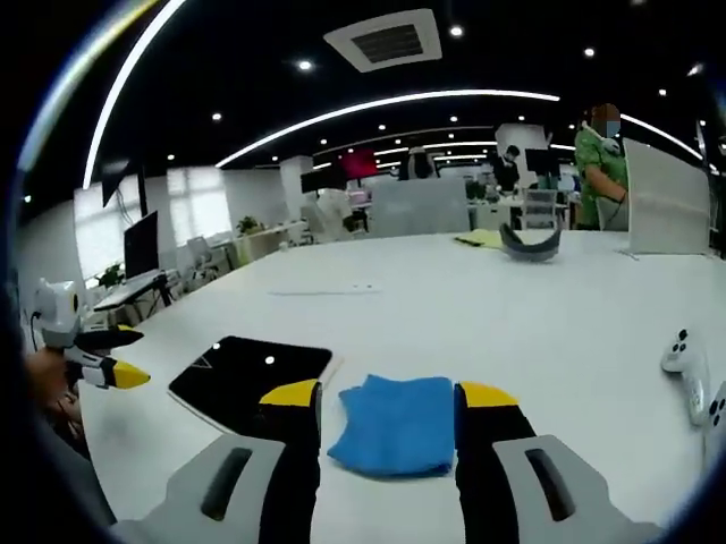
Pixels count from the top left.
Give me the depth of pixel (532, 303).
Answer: Approximately 32 cm
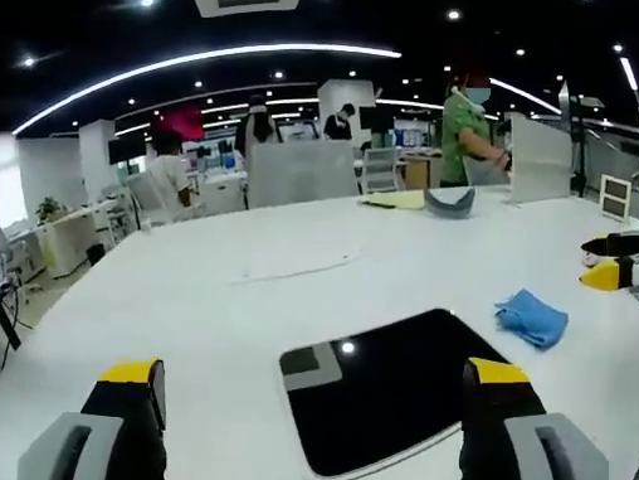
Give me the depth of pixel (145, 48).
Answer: Approximately 242 cm
